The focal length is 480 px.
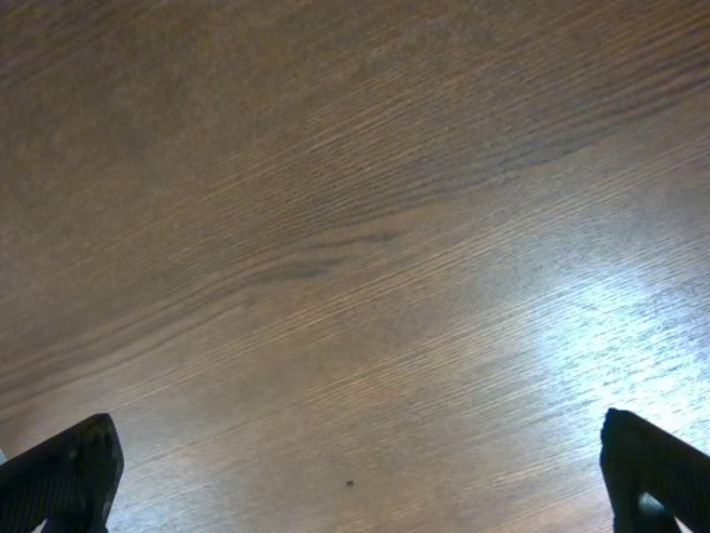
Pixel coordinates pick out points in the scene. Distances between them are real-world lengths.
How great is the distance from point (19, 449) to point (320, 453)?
0.212m

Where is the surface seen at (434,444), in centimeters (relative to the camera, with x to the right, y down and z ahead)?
(5.3, 11.9, 32.1)

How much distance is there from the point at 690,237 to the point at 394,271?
0.568 ft

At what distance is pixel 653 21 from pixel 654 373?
8.09 inches

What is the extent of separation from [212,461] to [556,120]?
30.7cm

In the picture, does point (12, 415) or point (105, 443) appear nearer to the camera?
point (105, 443)

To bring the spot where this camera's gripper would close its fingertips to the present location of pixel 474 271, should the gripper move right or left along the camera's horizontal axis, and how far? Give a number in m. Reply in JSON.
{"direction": "right", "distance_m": 0.073}

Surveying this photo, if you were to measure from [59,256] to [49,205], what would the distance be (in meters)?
0.032

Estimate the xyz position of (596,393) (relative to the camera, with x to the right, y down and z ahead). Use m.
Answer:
(0.155, 0.081, 0.307)

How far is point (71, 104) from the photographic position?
269mm

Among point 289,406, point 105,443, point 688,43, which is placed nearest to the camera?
point 105,443

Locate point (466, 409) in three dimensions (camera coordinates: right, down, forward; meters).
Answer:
(0.073, 0.093, 0.313)

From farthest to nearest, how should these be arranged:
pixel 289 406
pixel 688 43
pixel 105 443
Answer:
pixel 289 406, pixel 688 43, pixel 105 443

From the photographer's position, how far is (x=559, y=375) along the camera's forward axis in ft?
0.999

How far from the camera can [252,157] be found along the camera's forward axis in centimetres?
27.4

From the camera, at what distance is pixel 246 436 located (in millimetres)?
323

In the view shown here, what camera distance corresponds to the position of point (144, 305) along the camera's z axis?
300 millimetres

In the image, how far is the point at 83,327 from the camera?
12.03 inches

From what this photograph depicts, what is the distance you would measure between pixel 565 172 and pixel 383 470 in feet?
0.731

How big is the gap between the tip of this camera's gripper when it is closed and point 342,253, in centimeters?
19.7

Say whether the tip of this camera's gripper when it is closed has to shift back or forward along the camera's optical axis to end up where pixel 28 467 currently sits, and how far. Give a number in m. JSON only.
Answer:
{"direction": "back", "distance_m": 0.022}

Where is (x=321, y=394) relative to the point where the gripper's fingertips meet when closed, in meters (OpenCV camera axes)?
(-0.020, 0.049, 0.218)

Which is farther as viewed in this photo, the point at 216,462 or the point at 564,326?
the point at 216,462

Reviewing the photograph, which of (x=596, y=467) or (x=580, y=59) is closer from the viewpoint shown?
(x=580, y=59)

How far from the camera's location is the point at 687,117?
0.262 metres

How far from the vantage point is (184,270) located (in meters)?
0.293

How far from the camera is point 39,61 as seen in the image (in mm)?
264
